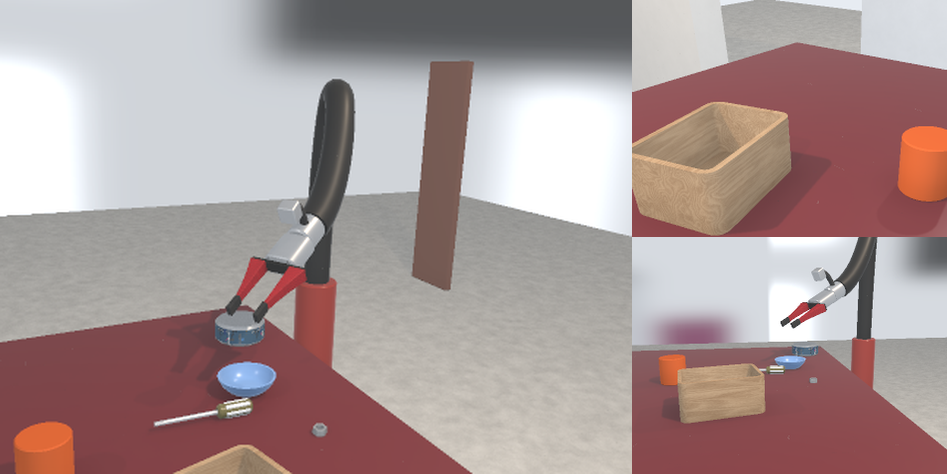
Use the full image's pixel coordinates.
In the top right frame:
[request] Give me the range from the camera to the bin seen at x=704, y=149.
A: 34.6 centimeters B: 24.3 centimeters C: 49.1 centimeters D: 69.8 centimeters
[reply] C
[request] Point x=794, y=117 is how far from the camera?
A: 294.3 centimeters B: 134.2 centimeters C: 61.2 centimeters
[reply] C
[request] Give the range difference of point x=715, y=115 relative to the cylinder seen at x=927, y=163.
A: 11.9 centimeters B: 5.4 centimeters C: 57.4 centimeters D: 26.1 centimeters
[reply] A
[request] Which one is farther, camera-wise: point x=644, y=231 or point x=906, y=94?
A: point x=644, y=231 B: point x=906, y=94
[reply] B
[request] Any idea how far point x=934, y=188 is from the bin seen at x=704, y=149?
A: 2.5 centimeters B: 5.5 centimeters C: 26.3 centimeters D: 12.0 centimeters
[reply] C
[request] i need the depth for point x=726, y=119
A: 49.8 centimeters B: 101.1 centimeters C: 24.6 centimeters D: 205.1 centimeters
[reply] A
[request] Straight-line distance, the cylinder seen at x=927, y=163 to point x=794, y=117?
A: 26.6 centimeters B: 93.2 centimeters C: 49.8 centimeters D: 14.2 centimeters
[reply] A
